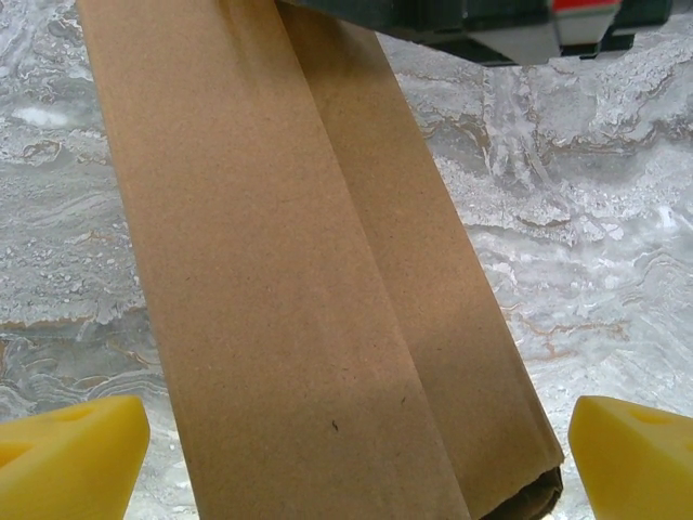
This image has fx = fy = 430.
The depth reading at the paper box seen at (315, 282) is 95 millimeters.
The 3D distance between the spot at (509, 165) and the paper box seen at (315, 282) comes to 253 millimeters.
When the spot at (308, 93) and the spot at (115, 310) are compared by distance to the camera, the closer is the spot at (308, 93).
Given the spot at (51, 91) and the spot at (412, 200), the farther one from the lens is the spot at (51, 91).
